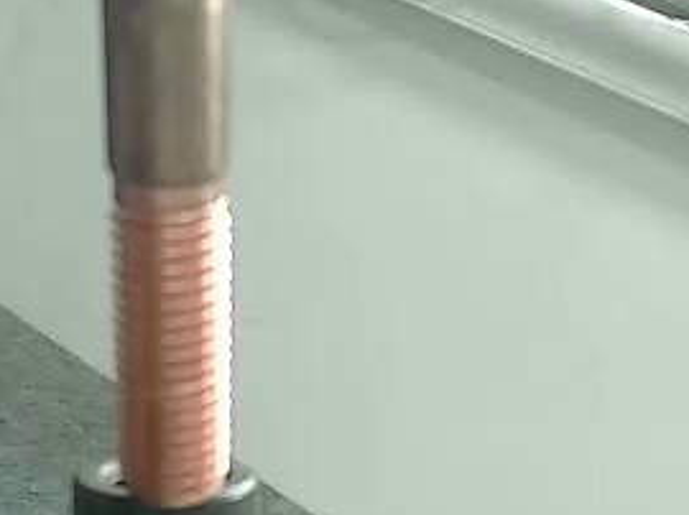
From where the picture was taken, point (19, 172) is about 626 millimeters away.
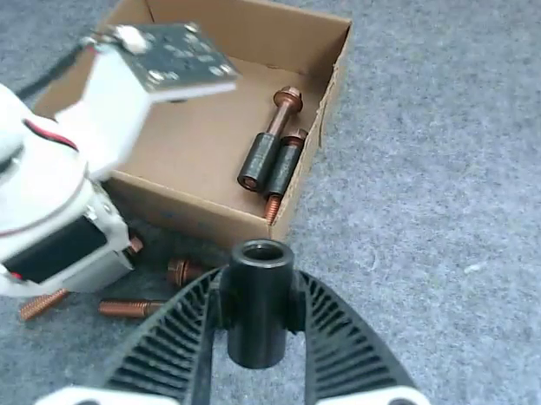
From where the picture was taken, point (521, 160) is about 245 millimeters away.
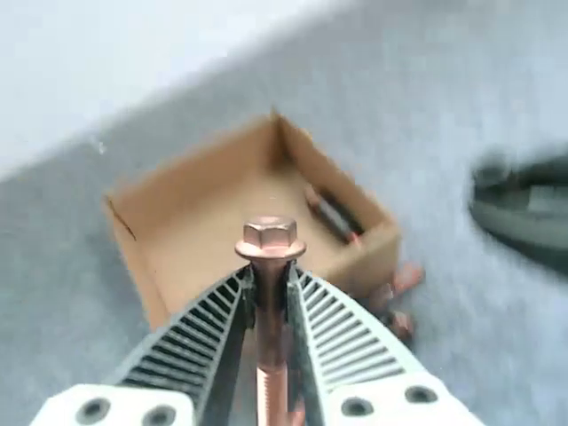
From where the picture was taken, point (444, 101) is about 380 millimeters away.
